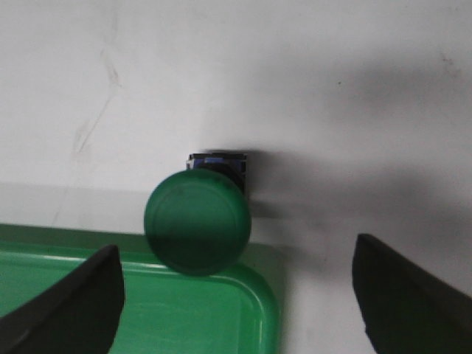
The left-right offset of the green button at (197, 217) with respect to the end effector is 1.6 cm to the left.
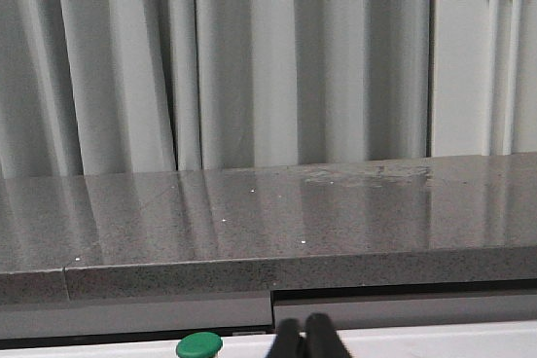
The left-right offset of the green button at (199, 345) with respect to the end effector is 8.8 cm to the left.
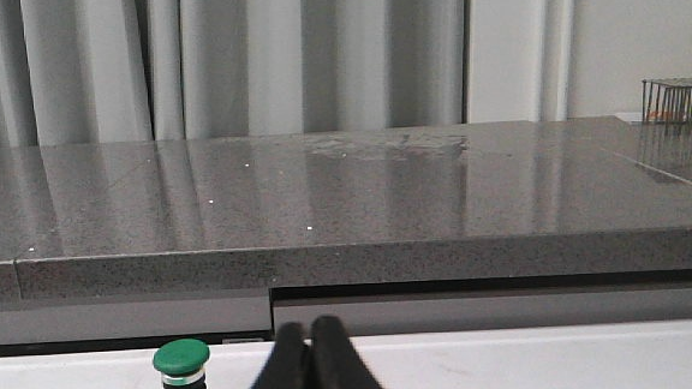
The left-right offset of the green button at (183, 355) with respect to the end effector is 8.6 cm to the left.
